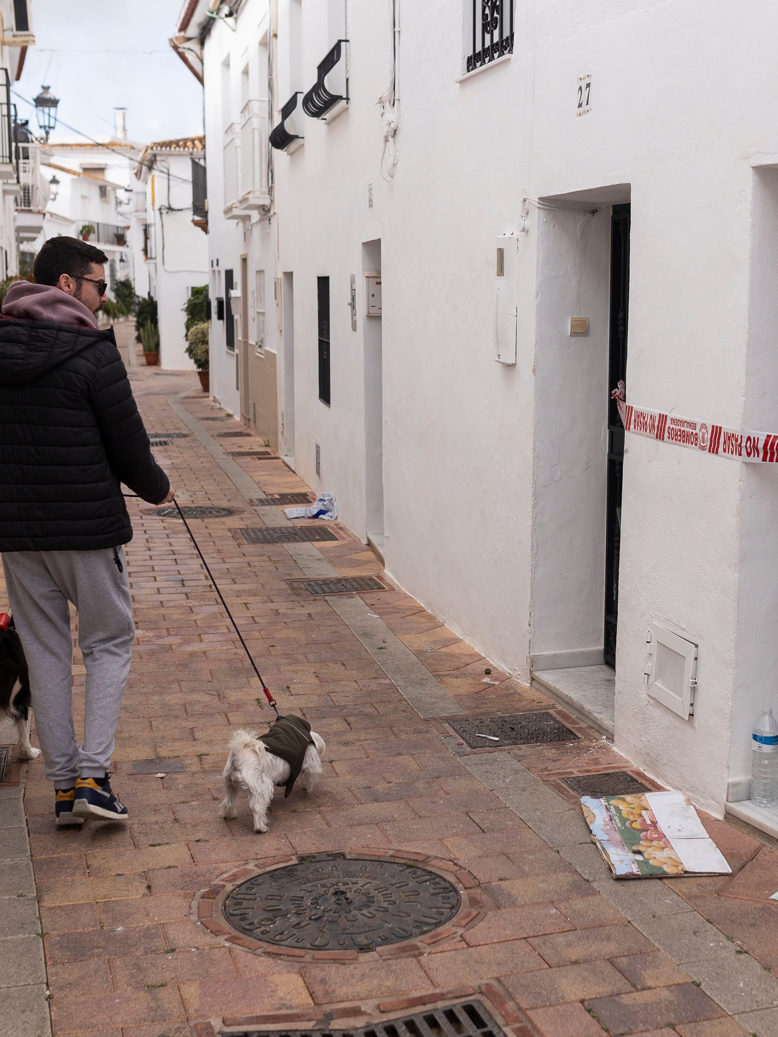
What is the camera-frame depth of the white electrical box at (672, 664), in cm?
568.4
